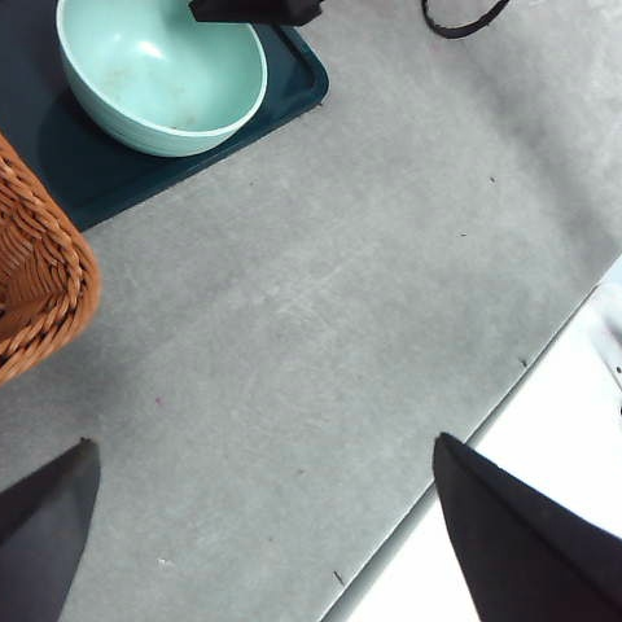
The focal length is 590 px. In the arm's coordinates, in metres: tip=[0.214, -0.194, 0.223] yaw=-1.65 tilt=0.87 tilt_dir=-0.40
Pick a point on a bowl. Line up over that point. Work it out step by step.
Bowl: at (171, 83)
Where the gripper would land: (129, 538)
Gap right in the picture ≈ -0.005 m (as if seen from straight overhead; perspective puts the point's pixel right of the landing spot)
Gap up in the picture ≈ 0.275 m
Picture right, in the arm's axes = (cos(yaw), sin(yaw)) = (cos(-1.65), sin(-1.65)) = (-0.079, -0.997)
Picture up, in the arm's axes = (-sin(yaw), cos(yaw)) = (0.997, -0.079)
Move = gap right × picture right + gap up × picture up = -0.005 × (-0.079, -0.997) + 0.275 × (0.997, -0.079) = (0.275, -0.017) m
New position = tip + move = (0.214, -0.194) + (0.275, -0.017) = (0.489, -0.211) m
Length of the move = √(0.275² + (-0.017)²) = 0.276 m
Lined up already (within 0.02 m)? 0.276 ≥ 0.02, so no
